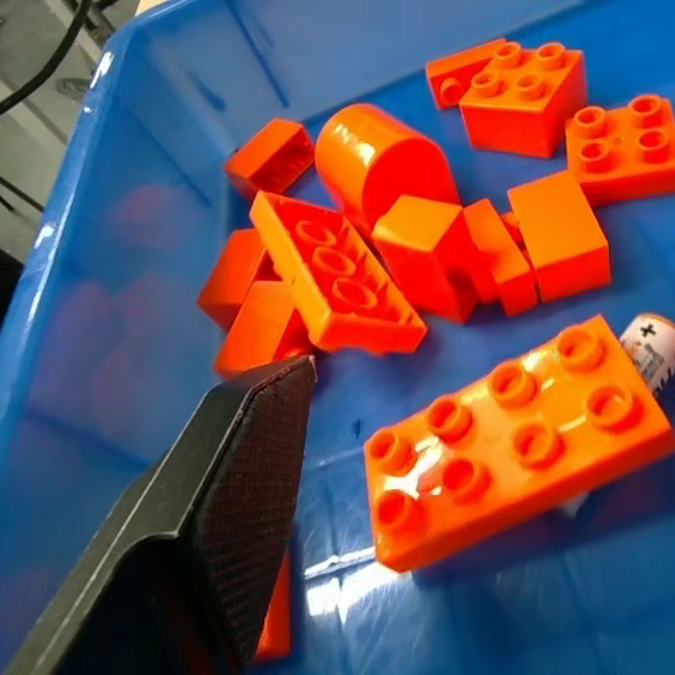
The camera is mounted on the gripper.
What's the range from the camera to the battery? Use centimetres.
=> The battery sits 11.9 centimeters from the camera.
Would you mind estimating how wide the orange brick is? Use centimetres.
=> Width-wise, the orange brick comes in at 3.1 centimeters.
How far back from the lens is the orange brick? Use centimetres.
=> Relative to the camera, the orange brick sits at a depth of 11.2 centimeters.
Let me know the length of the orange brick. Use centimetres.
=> Lengthwise, the orange brick comes in at around 6.0 centimeters.
